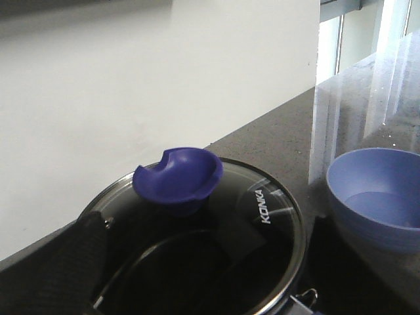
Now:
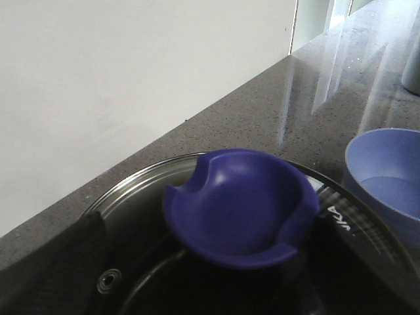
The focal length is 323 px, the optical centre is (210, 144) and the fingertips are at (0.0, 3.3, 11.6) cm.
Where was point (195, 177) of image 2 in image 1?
[160, 162]
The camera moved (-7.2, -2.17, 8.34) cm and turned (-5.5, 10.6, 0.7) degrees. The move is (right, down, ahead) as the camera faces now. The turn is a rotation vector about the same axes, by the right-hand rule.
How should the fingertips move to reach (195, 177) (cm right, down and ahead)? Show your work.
Match in image 1: (160, 162)
Lens distortion: small
With the camera's turn undone = (160, 162) rotated by (5.5, -10.6, -0.7) degrees = (96, 132)
Shift in x = 96 - 195 = -99 px
Pixels from centre = 96 - 210 = -114 px
Depth = (focal length × move right - pixels from centre × move ahead) / shift = (323 × (-7.2) - (-114) × 8.34) / (-99) = (-2325.6 - (-950.76)) / (-99) = -1374.84 / (-99) = 13.9 cm
Right of the camera = (x - centre x) × depth / focal length = (195 - 210) × 13.9 / 323 = -0.6 cm
Down from the camera = (y - centre y) × depth / focal length = (177 - 144) × 13.9 / 323 = 1.4 cm
Offset = (right, down, depth) - fingertips = (-0.6, 1.4, 13.9) - (0.0, 3.3, 11.6) = (-0.6, -1.9, 2.3) cm
Between the fingers? no
